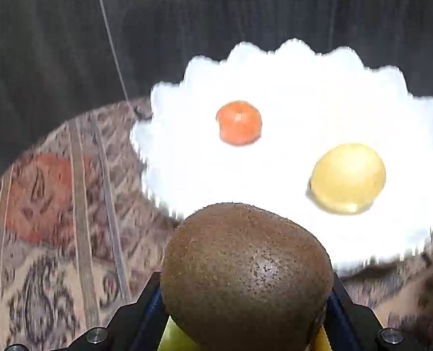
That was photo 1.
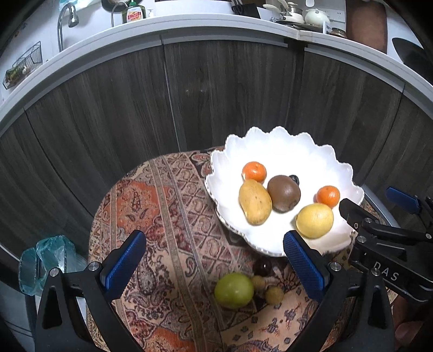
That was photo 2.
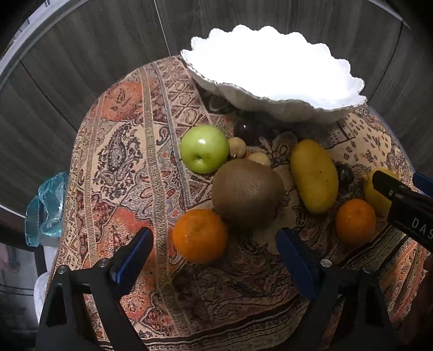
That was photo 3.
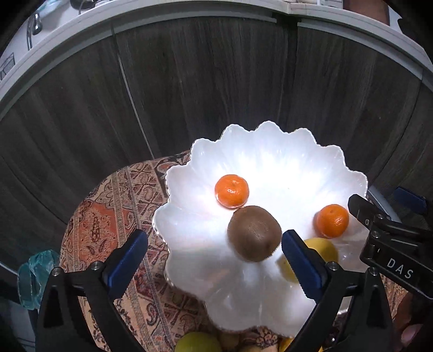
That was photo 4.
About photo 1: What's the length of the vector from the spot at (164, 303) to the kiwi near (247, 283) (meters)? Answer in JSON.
{"estimate_m": 0.034}
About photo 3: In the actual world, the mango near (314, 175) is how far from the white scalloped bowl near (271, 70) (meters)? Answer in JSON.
{"estimate_m": 0.229}
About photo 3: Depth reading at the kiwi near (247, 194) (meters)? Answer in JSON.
{"estimate_m": 0.120}
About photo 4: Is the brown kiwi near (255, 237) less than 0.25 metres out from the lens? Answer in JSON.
{"estimate": true}
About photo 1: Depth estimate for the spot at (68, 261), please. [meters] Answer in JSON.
{"estimate_m": 0.232}
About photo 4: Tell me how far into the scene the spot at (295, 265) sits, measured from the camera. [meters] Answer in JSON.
{"estimate_m": 0.083}
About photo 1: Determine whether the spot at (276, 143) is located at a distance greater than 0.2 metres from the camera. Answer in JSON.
{"estimate": true}
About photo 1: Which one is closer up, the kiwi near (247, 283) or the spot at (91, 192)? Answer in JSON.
{"estimate": "kiwi near (247, 283)"}
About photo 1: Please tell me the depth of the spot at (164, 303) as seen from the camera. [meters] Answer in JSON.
{"estimate_m": 0.097}
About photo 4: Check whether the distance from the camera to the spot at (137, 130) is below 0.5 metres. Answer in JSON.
{"estimate": true}
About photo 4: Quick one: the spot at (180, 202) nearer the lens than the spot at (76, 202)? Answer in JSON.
{"estimate": true}
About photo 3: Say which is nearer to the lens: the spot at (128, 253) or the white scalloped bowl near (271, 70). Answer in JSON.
{"estimate": "spot at (128, 253)"}
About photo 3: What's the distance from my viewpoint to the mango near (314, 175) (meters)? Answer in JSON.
{"estimate_m": 0.133}
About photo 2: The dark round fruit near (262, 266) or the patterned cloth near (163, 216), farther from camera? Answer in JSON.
{"estimate": "patterned cloth"}
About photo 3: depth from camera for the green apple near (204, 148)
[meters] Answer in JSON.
{"estimate_m": 0.145}
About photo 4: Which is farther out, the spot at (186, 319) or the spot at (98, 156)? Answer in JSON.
{"estimate": "spot at (98, 156)"}
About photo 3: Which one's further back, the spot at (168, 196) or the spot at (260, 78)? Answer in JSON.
{"estimate": "spot at (260, 78)"}
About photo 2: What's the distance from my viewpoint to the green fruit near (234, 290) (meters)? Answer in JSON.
{"estimate_m": 0.159}
